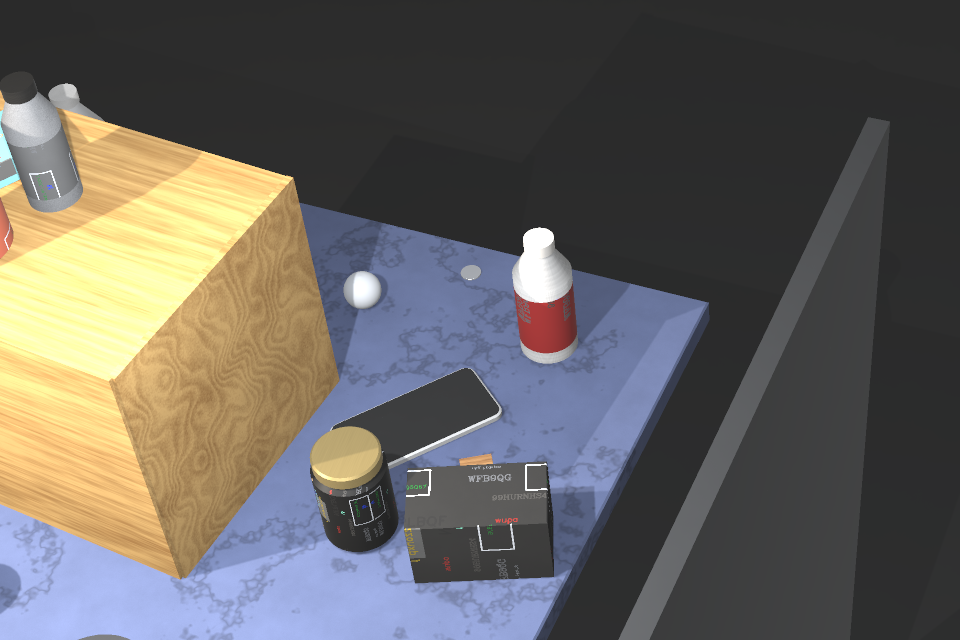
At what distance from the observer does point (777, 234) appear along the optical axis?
2.94m

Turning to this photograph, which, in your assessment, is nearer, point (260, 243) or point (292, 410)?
point (260, 243)

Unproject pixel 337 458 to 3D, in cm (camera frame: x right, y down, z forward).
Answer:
(-12.8, 12.4, 162.0)

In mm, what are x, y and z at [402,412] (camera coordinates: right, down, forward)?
(-77, 91, 1785)

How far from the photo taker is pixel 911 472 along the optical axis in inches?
100.93

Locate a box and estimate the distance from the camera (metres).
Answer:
[479,522], 1.587 metres

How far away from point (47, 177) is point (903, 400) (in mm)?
1474

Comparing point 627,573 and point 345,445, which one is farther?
point 627,573

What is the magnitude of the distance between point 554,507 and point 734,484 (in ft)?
1.10

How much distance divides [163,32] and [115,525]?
6.584 ft

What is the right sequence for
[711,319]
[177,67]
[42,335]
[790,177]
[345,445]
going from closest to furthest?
[42,335] → [345,445] → [711,319] → [790,177] → [177,67]

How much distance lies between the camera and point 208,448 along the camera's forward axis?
164.7 cm

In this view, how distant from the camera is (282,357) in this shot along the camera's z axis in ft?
5.64

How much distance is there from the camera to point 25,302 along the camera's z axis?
61.48 inches

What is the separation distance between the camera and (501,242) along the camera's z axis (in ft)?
9.80

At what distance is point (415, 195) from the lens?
3093mm

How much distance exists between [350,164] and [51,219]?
155.2 cm

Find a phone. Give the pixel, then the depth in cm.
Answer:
(429, 416), 177.8 cm

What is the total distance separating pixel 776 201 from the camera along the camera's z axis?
299.1 cm
